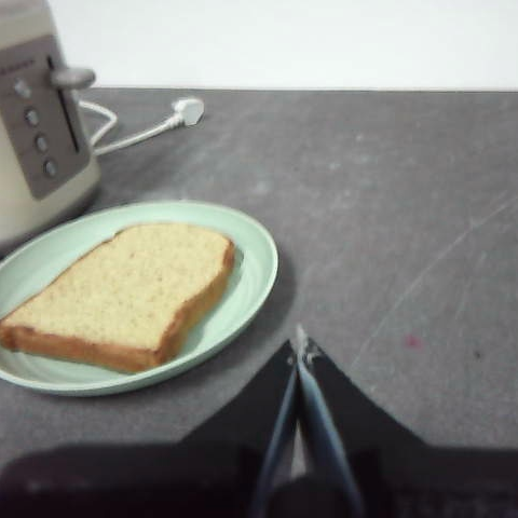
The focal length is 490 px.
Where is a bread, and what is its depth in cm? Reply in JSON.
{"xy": [120, 312], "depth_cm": 29.9}
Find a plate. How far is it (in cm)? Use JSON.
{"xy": [40, 259], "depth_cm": 36.1}
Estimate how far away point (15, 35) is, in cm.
34.0
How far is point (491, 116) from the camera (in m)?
0.60
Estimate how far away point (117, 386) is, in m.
0.25
